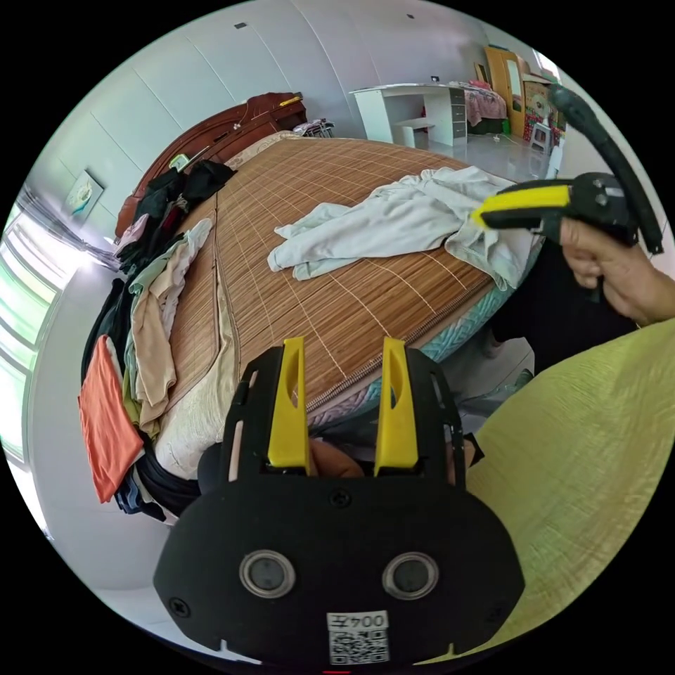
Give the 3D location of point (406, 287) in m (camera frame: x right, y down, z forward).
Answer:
(0.090, -0.076, 0.253)

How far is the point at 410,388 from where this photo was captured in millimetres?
85

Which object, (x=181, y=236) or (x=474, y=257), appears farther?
(x=181, y=236)

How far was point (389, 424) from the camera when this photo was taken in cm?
7.2

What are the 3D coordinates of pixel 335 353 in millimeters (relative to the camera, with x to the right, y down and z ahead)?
(-4, 11, 249)

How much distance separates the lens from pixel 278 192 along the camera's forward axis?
575 millimetres

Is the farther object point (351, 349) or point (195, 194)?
point (195, 194)

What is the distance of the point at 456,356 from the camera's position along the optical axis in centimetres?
77.6

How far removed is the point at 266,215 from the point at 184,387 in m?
0.535

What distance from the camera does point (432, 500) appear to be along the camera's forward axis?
0.044 m

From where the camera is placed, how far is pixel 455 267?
23.9cm

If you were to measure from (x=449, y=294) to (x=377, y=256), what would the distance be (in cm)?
13.0

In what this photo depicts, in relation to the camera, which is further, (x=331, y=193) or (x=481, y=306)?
(x=331, y=193)

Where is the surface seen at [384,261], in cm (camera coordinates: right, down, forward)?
(7.0, -12.7, 28.6)

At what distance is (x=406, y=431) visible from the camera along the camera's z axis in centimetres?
6.9

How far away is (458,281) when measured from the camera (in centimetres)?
23.3

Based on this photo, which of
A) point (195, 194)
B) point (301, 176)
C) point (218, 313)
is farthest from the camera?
point (195, 194)

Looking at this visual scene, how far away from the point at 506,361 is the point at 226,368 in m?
1.002

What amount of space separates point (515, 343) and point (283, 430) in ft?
3.391

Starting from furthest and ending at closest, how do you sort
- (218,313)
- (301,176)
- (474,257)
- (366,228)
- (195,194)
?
(195,194), (301,176), (218,313), (366,228), (474,257)

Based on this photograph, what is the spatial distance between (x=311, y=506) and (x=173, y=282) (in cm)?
70.7

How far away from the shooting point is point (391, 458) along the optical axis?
0.061 meters
